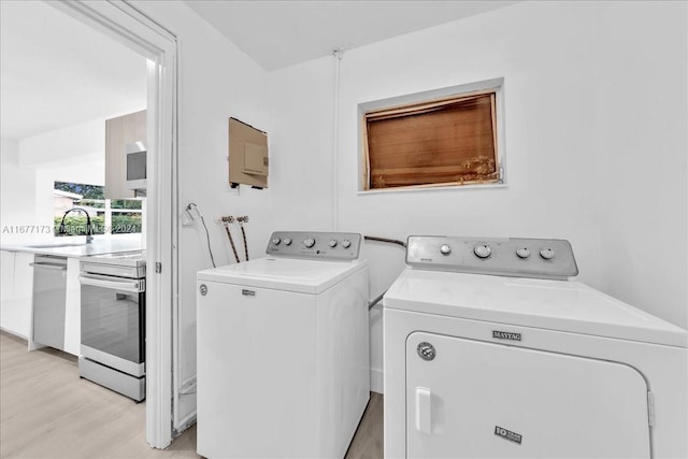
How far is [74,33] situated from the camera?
1.73m

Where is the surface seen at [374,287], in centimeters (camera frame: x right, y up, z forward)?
(21, -40, 189)

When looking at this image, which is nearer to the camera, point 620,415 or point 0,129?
point 620,415

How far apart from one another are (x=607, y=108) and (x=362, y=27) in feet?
4.71

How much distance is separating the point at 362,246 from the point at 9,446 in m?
2.18

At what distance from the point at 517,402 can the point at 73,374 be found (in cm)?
298

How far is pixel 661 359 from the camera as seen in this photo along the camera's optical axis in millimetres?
650

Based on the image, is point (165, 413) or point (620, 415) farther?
point (165, 413)

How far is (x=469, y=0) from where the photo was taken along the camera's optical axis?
5.05 feet

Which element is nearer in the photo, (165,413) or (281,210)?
(165,413)

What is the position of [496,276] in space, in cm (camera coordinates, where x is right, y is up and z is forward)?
(71, -22, 126)

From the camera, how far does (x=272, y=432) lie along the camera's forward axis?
3.83 feet

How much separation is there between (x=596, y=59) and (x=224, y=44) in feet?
7.15

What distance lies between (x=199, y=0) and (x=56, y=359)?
3041mm

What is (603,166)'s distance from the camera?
4.47 ft

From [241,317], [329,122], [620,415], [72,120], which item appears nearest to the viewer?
[620,415]

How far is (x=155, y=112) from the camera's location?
1428mm

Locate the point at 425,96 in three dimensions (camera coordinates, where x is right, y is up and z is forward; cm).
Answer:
(55, 90, 183)

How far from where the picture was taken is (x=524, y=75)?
5.09 ft

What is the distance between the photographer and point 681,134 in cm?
88

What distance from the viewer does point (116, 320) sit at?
1.83 meters

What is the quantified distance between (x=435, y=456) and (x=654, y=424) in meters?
0.55

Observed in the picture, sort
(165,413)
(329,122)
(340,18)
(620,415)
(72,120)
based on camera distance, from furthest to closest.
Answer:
(72,120), (329,122), (340,18), (165,413), (620,415)
